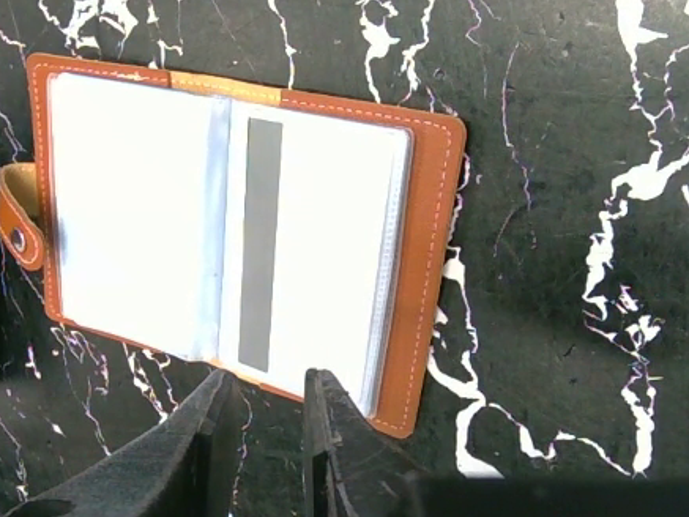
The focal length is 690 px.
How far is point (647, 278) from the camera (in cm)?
17.6
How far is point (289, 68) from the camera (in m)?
0.208
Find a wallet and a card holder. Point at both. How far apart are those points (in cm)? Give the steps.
Wallet: at (224, 213), depth ≈ 22.8 cm
Card holder: at (24, 205), depth ≈ 25.6 cm
Offset in the image plane ≈ 7.9 cm
Depth offset = 25.6 − 22.8 = 2.8 cm
Straight-line distance = √(offset in the image plane² + depth offset²) = √(7.9² + 2.8²) = 8.4 cm
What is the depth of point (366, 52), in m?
0.194
